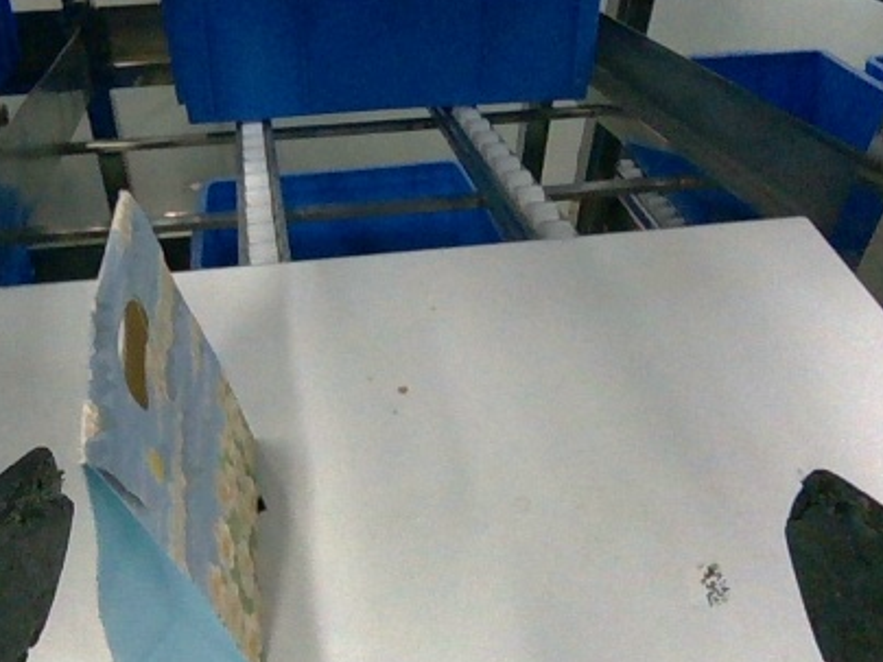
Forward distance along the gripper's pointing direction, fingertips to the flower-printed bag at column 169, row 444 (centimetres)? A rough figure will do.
Looks like 15 centimetres.
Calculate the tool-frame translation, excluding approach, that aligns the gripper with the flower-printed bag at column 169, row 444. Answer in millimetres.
Move the gripper 73 millimetres left and 122 millimetres down.
